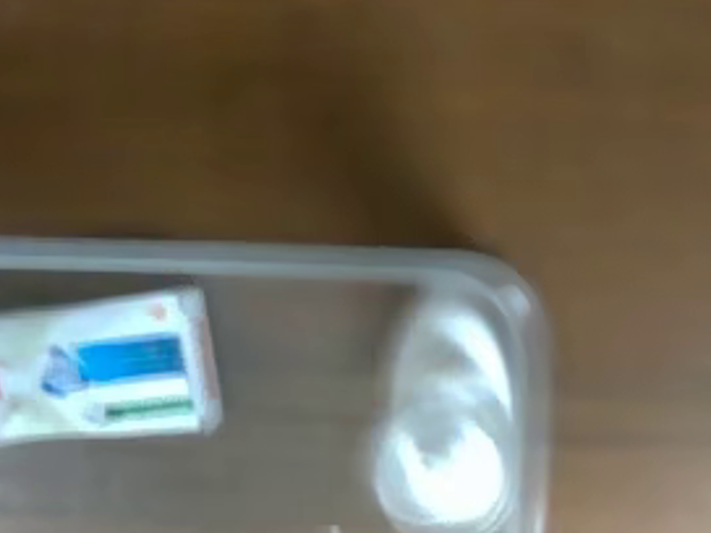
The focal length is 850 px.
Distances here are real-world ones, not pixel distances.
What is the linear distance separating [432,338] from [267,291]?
125 millimetres

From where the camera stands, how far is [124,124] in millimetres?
333

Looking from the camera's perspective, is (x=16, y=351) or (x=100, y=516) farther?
(x=100, y=516)

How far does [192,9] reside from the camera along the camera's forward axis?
324 mm

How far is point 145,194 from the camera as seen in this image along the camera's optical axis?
33.5 centimetres

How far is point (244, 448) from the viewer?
34.3 cm

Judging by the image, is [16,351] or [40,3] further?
[40,3]

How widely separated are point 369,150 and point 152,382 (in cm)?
11.2

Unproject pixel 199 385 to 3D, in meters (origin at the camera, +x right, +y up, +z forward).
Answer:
(-0.053, -0.042, 0.308)

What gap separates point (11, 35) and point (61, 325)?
0.370 ft

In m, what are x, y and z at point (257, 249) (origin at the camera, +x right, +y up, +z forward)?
(-0.035, 0.006, 0.330)

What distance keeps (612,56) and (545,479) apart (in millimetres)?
163

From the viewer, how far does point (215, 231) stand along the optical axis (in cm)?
33.3

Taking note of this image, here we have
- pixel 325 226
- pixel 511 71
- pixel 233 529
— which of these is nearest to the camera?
pixel 511 71

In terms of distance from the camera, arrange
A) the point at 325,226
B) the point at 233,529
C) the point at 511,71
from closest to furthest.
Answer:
the point at 511,71 < the point at 325,226 < the point at 233,529

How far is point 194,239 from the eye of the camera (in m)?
0.33

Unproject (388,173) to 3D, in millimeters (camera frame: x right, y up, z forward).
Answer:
(13, 34, 317)

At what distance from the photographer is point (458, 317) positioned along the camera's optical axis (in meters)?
0.22

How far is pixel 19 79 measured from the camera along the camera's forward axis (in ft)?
1.11

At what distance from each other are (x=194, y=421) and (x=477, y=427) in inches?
6.06

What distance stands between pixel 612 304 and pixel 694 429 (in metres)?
0.06

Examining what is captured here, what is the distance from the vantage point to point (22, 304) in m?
0.35
